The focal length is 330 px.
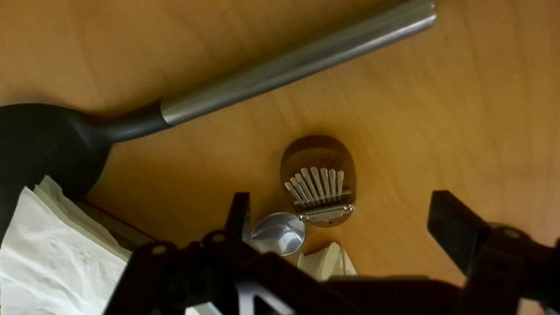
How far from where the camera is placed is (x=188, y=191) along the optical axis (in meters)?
0.261

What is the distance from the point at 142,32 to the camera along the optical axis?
0.670ft

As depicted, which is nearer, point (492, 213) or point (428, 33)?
point (428, 33)

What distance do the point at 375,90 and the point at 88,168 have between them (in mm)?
207

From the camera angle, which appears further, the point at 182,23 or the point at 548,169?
the point at 548,169

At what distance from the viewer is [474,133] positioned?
22.0 cm

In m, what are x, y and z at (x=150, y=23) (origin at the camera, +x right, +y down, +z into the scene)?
(-0.077, -0.080, 0.201)

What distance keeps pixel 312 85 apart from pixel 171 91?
9.3 centimetres

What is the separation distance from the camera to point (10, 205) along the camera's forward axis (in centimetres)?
23.2

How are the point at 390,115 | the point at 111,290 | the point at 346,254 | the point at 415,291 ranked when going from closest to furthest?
the point at 415,291
the point at 390,115
the point at 111,290
the point at 346,254

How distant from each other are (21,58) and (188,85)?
4.33 inches

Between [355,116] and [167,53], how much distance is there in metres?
0.126

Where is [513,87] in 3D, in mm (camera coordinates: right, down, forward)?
(141, -42, 204)

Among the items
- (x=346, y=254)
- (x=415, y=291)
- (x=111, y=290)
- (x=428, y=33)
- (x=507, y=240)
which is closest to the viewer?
(x=415, y=291)

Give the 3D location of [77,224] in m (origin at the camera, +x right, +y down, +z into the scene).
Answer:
(-0.134, 0.045, 0.221)

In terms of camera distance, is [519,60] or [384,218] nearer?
[519,60]

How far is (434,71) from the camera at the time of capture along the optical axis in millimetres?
203

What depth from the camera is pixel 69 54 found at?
0.214m

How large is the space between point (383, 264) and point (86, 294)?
0.772ft

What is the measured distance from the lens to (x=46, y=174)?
0.231 metres

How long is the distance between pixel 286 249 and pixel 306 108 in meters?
0.109

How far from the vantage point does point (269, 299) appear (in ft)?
0.274

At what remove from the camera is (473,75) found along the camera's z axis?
0.202 metres
